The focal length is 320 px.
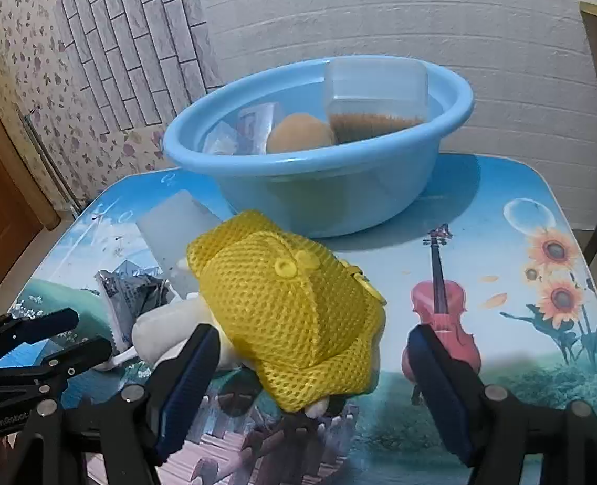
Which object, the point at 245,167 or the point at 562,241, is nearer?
the point at 245,167

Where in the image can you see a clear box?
(376, 97)

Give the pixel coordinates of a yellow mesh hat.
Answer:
(291, 308)

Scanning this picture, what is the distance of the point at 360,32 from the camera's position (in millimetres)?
592

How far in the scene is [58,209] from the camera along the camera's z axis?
1630 mm

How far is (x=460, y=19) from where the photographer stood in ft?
1.61

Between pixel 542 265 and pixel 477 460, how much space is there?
0.19 m

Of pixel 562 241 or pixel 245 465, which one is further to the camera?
pixel 562 241

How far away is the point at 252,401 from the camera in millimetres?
164

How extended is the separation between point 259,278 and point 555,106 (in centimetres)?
80.2

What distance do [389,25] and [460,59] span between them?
17.3cm

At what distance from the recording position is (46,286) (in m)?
0.29

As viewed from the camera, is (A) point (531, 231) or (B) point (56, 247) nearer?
(A) point (531, 231)

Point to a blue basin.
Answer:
(317, 187)

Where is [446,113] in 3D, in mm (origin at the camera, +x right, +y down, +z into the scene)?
(87, -77, 165)

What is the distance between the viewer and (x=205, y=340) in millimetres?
101

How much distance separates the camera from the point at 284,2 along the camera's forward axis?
1.914ft

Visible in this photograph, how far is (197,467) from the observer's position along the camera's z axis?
0.14 meters

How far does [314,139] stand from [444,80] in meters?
0.15

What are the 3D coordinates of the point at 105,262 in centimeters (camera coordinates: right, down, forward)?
(-20.4, 2.1, 29.6)
